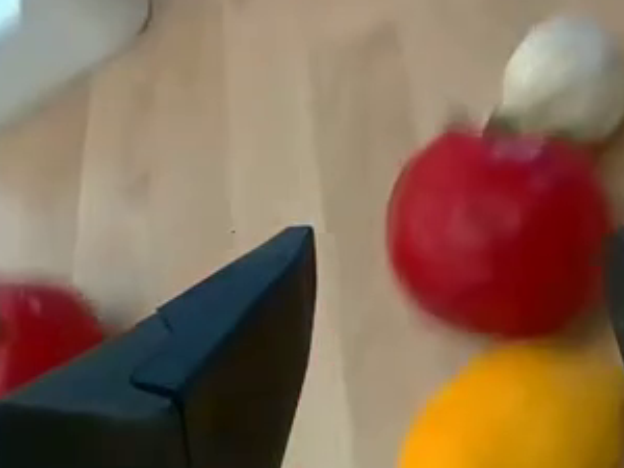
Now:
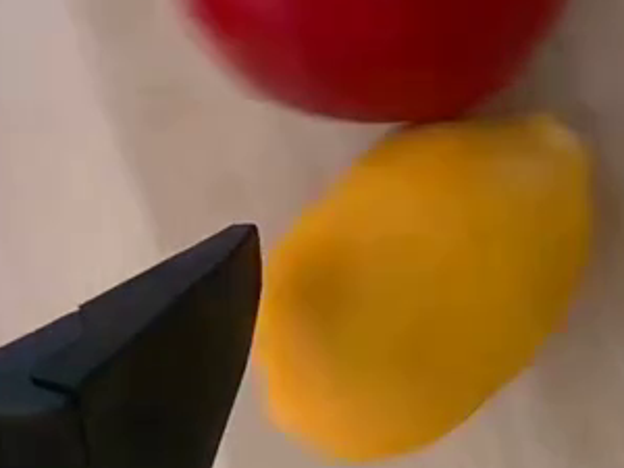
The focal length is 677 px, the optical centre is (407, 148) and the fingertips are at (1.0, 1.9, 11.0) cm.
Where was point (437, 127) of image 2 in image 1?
[521, 342]
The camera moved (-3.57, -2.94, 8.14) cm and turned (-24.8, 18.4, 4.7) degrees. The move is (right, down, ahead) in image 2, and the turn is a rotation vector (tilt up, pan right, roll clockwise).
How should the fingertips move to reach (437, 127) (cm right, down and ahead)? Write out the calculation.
Same point in image 1: (521, 342)
Lens distortion: small
Corrected for the turn = (521, 342) rotated by (24.8, -18.4, -4.7) degrees = (301, 40)
Parallax in x = 301 - 437 = -136 px
Pixels from centre = 301 - 407 = -106 px
Depth = (focal length × move right - pixels from centre × move ahead) / parallax = (677 × (-3.57) - (-106) × 8.14) / (-136) = (-2416.89 - (-862.84)) / (-136) = -1554.05 / (-136) = 11.4 cm
Right of the camera = (x - centre x) × depth / focal length = (437 - 407) × 11.4 / 677 = 0.5 cm
Down from the camera = (y - centre y) × depth / focal length = (127 - 148) × 11.4 / 677 = -0.4 cm
From the fingertips = (right, down, depth) - fingertips = (0.5, -0.4, 11.4) - (1.0, 1.9, 11.0) = (-0.5, -2.3, 0.4) cm
Between the fingers? no
